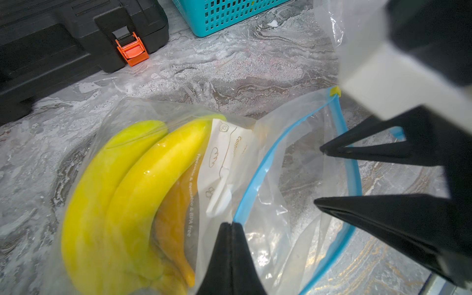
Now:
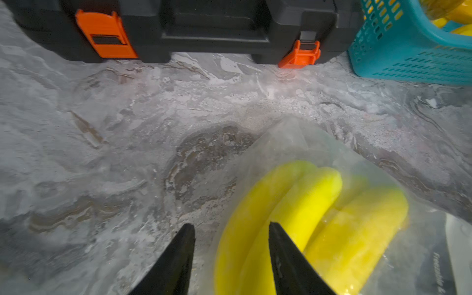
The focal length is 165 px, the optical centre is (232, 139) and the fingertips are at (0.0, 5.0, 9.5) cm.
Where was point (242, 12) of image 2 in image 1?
[65, 44]
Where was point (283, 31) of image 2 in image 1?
[89, 40]
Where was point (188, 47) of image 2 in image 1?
[27, 92]
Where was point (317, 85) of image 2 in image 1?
[168, 62]
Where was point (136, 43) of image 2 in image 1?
out of view
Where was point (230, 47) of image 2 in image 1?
[63, 74]
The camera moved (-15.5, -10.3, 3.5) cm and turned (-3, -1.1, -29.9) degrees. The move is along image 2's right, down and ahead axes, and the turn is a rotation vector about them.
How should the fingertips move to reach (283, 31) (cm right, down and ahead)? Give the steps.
Same point in image 1: (89, 40)
Lens distortion: small
Corrected for the turn = (89, 40) rotated by (3, 1.1, 29.9) degrees = (160, -31)
Shift in x = 160 - 283 = -123 px
Pixels from centre = 160 - 232 = -72 px
Depth = (focal length * move right - pixels from centre * move ahead) / shift = (165 * (-15.5) - (-72) * 3.5) / (-123) = (-2557.5 - (-252)) / (-123) = -2305.5 / (-123) = 18.7 cm
Right of the camera ~ 5.7 cm
Down from the camera ~ -11.4 cm
Offset = (right, down, depth) - fingertips = (5.7, -11.4, 18.7) - (0.0, 5.0, 9.5) = (5.7, -16.4, 9.2) cm
Would the fingertips close on that exact spot? no
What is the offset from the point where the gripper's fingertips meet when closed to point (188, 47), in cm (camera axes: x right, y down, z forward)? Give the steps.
Same point in image 1: (27, 92)
Lens distortion: small
Corrected for the turn = (27, 92) rotated by (3, 1.1, 29.9) degrees = (81, -13)
Shift in x = 81 - 188 = -107 px
Pixels from centre = 81 - 232 = -151 px
Depth = (focal length * move right - pixels from centre * move ahead) / shift = (165 * (-15.5) - (-151) * 3.5) / (-107) = (-2557.5 - (-528.5)) / (-107) = -2029 / (-107) = 19.0 cm
Right of the camera ~ -5.1 cm
Down from the camera ~ -9.8 cm
Offset = (right, down, depth) - fingertips = (-5.1, -9.8, 19.0) - (0.0, 5.0, 9.5) = (-5.1, -14.8, 9.5) cm
Would the fingertips close on that exact spot? no
